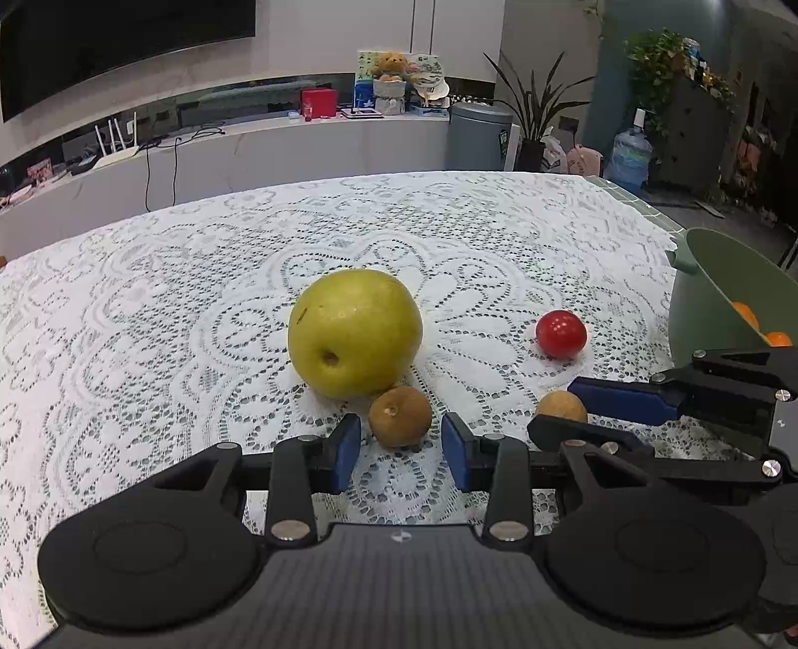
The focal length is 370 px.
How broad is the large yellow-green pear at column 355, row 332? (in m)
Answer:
0.06 m
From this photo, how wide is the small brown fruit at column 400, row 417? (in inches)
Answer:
1 in
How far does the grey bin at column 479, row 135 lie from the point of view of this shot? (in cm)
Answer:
126 cm
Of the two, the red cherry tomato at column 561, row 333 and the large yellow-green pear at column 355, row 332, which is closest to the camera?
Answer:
the large yellow-green pear
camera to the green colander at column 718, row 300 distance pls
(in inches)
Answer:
5 in
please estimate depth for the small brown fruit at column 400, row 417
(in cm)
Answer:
15 cm
